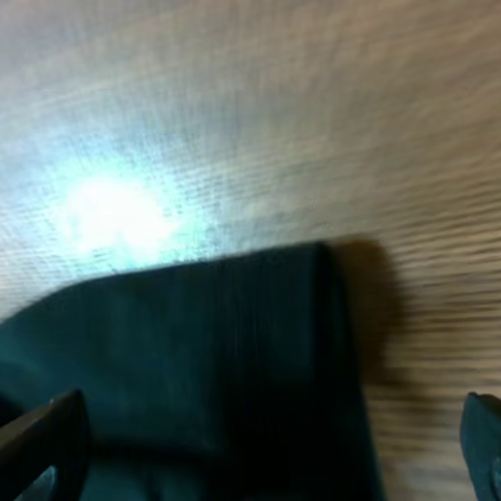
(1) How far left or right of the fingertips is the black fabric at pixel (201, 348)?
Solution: Approximately 1.1 in to the left.
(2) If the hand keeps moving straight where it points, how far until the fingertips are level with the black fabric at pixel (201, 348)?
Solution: That'd be 1.8 in.
